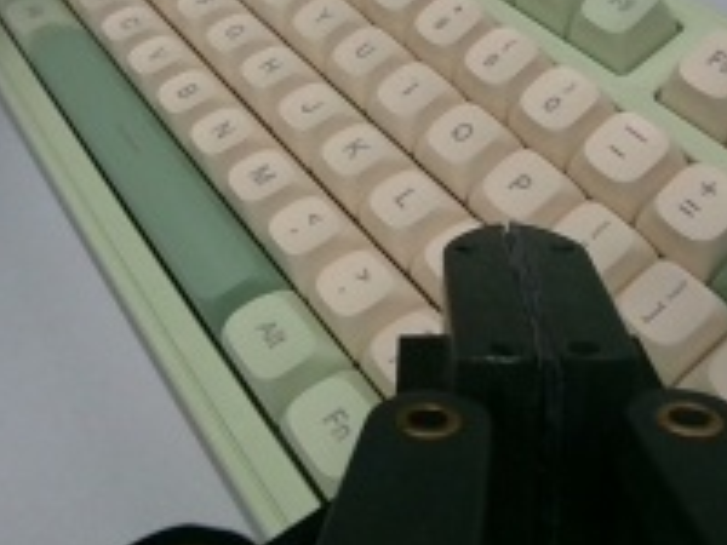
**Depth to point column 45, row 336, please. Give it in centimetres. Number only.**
20.2

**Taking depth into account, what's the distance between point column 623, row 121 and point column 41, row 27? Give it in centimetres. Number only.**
16.6

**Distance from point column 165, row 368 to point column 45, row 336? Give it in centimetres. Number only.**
5.3

